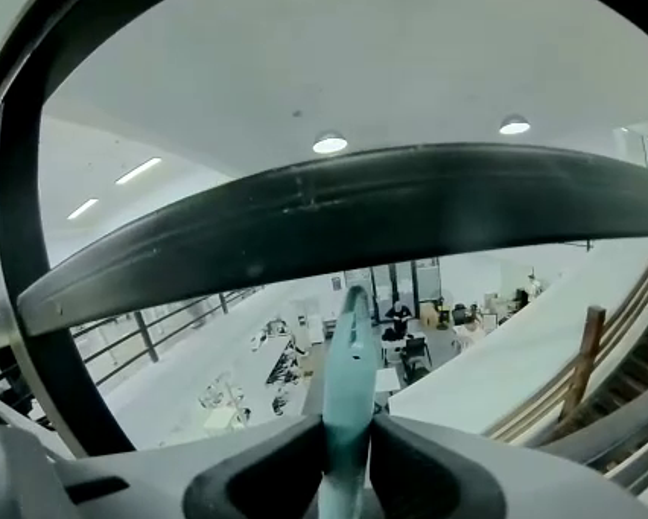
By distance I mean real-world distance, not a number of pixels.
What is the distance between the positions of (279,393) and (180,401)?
237.8 cm

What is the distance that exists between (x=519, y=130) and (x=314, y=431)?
4.909m

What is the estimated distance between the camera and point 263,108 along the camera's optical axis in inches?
129.52

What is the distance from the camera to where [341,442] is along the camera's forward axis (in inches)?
3.18

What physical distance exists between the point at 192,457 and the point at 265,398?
151.34 inches

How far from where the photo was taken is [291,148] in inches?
171.41

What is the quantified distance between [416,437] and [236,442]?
0.215 ft

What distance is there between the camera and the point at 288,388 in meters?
3.878

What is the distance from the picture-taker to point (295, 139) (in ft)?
13.692

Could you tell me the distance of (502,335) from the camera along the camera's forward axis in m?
1.469

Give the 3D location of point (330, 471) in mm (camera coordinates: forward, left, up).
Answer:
(79, -1, -97)

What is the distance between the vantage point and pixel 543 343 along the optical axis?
1331mm

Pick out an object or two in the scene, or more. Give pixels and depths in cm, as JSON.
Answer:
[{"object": "teal grip", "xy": [344, 366], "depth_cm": 8.8}]

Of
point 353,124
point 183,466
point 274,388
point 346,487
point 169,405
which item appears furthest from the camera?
point 353,124

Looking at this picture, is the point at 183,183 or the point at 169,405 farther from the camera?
the point at 183,183

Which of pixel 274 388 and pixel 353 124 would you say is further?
pixel 353 124

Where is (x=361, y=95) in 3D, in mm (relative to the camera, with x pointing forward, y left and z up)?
(3516, -557, 2751)

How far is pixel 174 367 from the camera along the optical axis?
1.689m
